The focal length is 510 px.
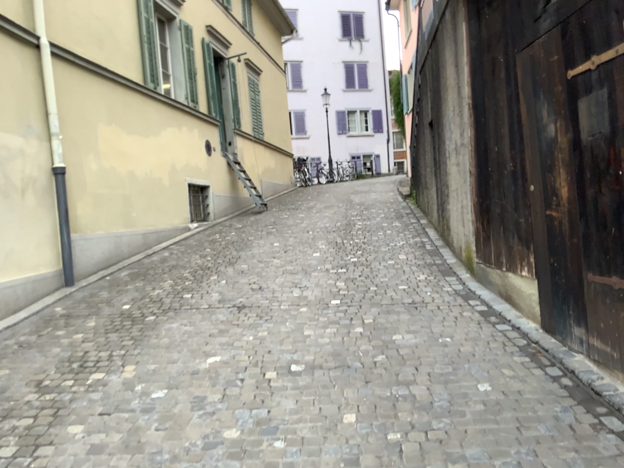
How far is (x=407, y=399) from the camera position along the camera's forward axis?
3.02 metres

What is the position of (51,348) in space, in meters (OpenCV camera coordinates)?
(-2.12, 0.95, 4.27)

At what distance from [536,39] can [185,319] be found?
3634 millimetres

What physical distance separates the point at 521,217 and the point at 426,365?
4.94 ft

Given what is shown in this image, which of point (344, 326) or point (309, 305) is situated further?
point (309, 305)

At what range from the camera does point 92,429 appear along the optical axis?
2.85 metres

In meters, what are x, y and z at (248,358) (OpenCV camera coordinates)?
(-0.42, 0.90, 3.75)

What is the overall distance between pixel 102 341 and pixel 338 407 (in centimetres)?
231

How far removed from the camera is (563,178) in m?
3.41

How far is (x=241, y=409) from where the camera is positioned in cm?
301

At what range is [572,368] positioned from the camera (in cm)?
331

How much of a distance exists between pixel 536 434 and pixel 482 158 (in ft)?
9.55

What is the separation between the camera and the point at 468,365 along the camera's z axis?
3441 millimetres

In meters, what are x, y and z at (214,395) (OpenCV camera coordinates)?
(-0.57, 1.00, 3.20)

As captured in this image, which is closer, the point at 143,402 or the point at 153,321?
the point at 143,402

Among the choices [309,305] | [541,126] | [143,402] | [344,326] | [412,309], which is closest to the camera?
[143,402]

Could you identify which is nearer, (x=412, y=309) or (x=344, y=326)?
(x=344, y=326)

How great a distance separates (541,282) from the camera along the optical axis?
384 centimetres

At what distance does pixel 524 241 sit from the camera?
13.5ft

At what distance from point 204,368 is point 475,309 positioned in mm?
2384

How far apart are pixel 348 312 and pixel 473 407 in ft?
6.02

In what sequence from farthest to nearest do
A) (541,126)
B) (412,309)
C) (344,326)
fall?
1. (412,309)
2. (344,326)
3. (541,126)

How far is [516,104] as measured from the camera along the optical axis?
3998mm
